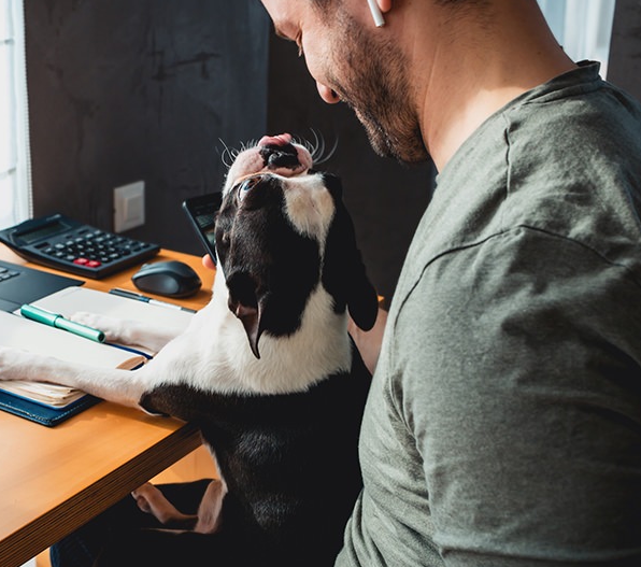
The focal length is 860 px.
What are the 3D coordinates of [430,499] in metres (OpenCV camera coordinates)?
(0.09, 0.17, 0.68)

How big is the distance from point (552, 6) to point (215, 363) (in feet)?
5.22

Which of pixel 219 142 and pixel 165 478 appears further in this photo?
pixel 219 142

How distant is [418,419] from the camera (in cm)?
67

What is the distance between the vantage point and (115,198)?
2.00m

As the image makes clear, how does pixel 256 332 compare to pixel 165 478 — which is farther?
pixel 165 478

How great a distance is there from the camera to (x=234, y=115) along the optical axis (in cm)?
236

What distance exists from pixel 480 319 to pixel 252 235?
20.4 inches

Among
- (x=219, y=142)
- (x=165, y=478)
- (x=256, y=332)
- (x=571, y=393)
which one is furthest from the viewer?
(x=219, y=142)

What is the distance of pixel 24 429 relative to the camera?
3.39 ft

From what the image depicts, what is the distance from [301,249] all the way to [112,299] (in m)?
0.43

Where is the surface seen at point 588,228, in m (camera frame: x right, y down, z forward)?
(0.20, -0.04, 0.65)

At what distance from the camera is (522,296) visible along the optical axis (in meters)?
0.63

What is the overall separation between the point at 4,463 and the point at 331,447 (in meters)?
0.39

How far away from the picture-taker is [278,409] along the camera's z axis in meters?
1.09

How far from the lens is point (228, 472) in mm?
1132

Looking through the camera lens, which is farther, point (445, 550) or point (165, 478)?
point (165, 478)

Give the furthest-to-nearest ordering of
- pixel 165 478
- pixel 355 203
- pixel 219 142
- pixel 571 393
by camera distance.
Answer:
1. pixel 355 203
2. pixel 219 142
3. pixel 165 478
4. pixel 571 393

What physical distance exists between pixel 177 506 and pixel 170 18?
118 cm

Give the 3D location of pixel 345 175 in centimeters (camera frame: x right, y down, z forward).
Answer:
(8, -35, 280)

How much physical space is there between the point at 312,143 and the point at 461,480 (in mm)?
2129

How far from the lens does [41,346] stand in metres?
1.19

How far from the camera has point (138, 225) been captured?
6.90 ft
